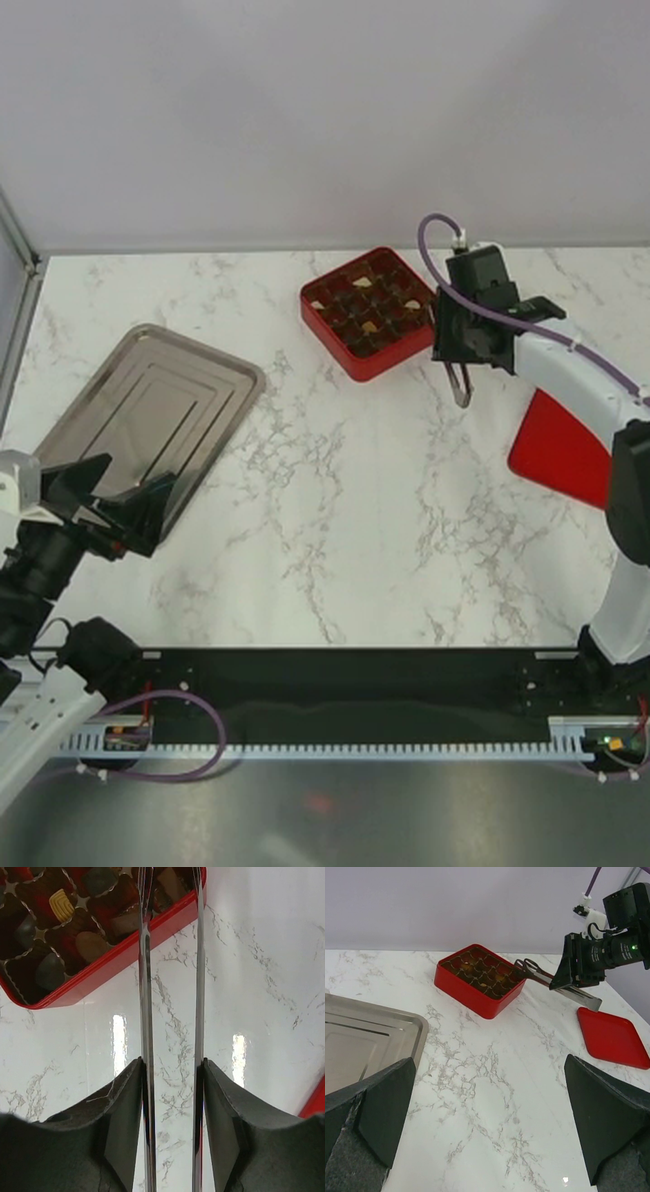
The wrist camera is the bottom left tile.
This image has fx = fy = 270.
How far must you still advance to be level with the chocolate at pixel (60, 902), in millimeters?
About 149 mm

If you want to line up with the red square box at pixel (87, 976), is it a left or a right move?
Left

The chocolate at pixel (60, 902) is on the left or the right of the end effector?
Left

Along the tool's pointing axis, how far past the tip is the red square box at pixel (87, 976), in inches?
About 3.4 in

